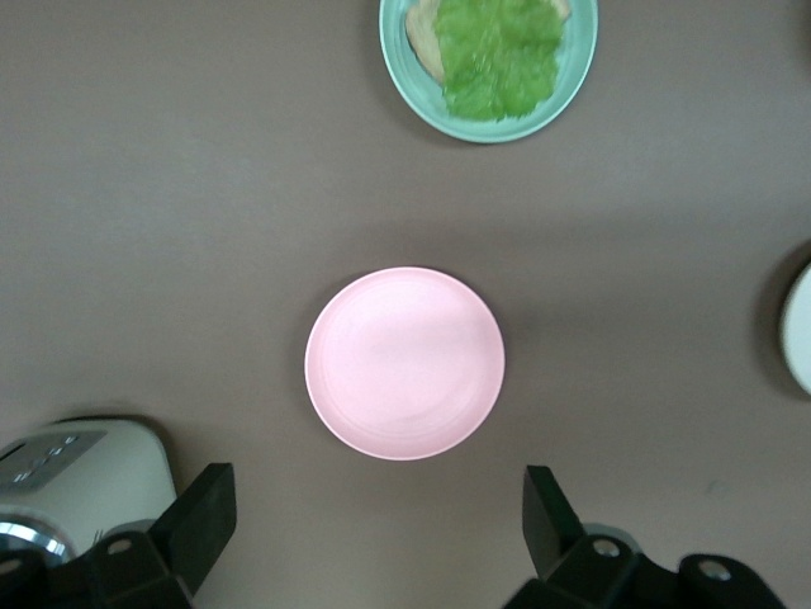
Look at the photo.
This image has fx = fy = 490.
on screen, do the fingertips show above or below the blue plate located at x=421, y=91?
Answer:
below
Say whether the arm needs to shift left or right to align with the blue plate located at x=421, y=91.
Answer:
right
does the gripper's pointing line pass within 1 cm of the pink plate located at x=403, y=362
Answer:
no
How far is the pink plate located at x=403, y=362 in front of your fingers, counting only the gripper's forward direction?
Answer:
roughly 34.6 cm
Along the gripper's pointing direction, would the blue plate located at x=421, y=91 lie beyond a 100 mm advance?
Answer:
yes
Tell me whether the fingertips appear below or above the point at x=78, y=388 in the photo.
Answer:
below
